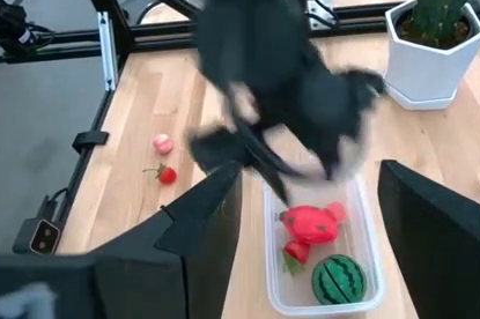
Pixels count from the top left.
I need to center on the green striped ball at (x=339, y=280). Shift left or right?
Right, as far as I can tell.
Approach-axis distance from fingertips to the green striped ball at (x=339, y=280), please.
0.22 m.
